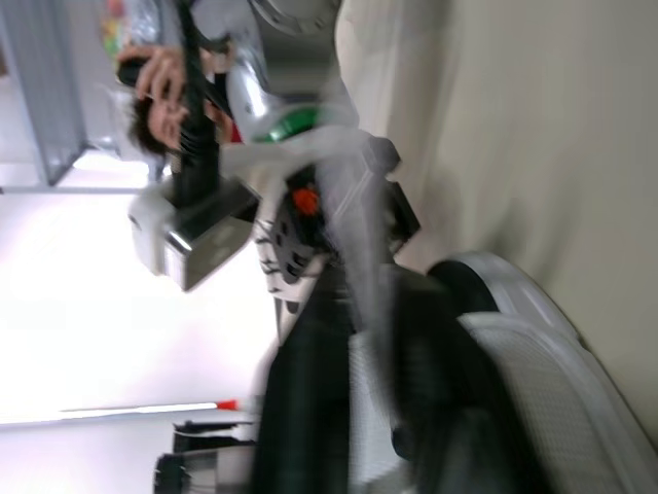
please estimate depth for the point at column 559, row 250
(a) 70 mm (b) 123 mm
(b)
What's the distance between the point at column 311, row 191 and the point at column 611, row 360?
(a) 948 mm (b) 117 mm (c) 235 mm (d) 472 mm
(b)
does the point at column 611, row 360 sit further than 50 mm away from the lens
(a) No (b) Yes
(b)
